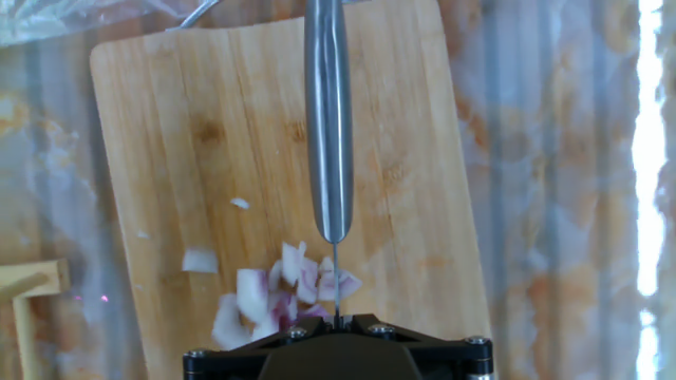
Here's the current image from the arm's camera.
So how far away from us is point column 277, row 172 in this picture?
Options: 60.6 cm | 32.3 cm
32.3 cm
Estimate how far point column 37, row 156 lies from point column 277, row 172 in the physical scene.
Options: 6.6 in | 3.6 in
6.6 in
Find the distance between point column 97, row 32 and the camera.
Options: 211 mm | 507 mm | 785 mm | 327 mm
327 mm
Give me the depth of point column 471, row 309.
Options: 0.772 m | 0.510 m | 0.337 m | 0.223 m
0.337 m
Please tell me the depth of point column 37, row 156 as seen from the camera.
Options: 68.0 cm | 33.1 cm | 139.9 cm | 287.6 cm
33.1 cm
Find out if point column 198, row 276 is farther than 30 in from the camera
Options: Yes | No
No
